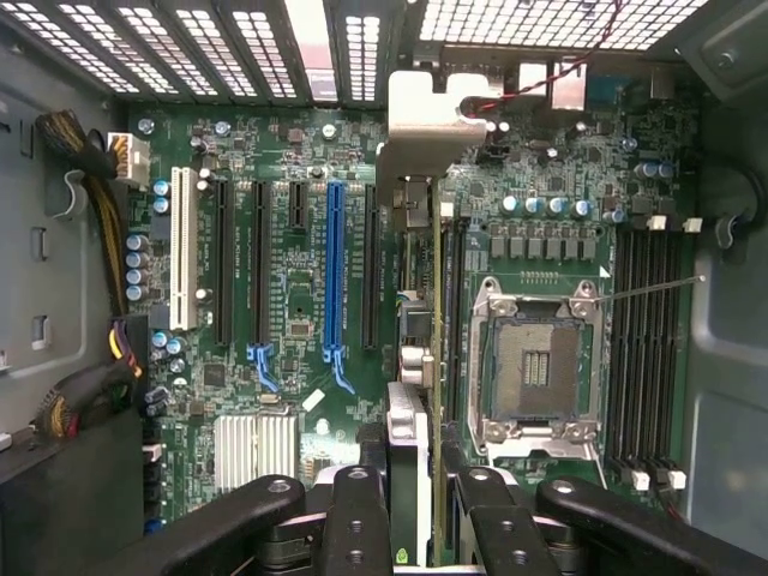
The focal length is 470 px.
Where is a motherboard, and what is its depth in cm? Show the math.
Position in the image: (286, 299)
Edge pixels: (136, 312), (687, 308)
Apparent size = √((687 − 136)² + (312 − 308)²) = 551 px
Actual size ≈ 31.5 cm
Depth = focal length × actual size / apparent size = 470 × 31.5 / 551 = 26.9 cm
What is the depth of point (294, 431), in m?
0.263
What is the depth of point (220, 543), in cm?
8.2
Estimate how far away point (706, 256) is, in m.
0.267
